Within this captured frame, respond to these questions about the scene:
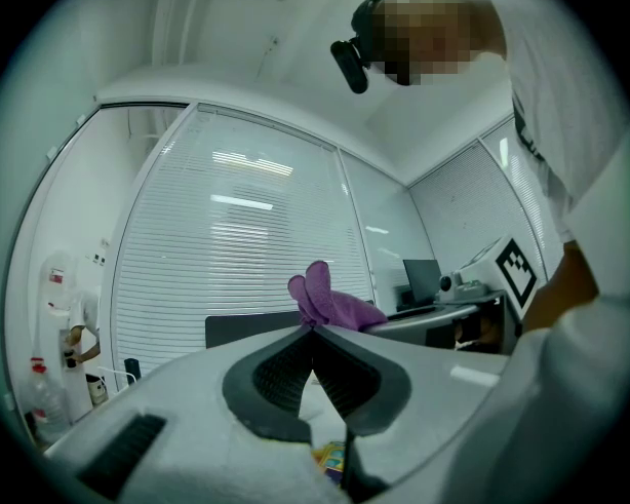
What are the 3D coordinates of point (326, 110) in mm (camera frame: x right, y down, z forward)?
(165, -1855, 1598)

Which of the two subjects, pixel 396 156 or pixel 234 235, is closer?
pixel 234 235

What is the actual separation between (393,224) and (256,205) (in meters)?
1.202

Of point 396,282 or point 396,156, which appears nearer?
point 396,282

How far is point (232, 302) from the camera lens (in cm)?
52.6

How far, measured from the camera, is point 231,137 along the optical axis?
77.2 centimetres

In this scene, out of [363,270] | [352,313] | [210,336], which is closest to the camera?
[352,313]

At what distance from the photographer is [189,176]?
57.1 cm

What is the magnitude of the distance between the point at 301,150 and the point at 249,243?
0.871 metres

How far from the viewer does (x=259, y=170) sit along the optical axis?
79.3cm

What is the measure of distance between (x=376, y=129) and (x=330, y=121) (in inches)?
53.95

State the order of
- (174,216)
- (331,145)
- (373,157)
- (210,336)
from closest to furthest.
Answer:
(210,336), (174,216), (331,145), (373,157)

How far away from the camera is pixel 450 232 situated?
1.517 metres

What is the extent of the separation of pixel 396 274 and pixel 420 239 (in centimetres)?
81.6

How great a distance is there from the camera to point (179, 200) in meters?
0.521

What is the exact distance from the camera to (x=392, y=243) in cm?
122.6

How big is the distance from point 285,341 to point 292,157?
115.1 centimetres

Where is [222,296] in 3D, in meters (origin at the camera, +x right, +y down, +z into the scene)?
(-0.348, 0.167, 0.515)

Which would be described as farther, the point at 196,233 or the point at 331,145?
the point at 331,145

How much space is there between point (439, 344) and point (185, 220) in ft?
2.589

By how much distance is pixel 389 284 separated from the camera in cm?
102.8

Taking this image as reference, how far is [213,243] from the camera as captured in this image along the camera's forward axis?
21.98 inches

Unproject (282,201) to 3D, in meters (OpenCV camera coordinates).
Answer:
(-0.175, -0.274, 0.804)
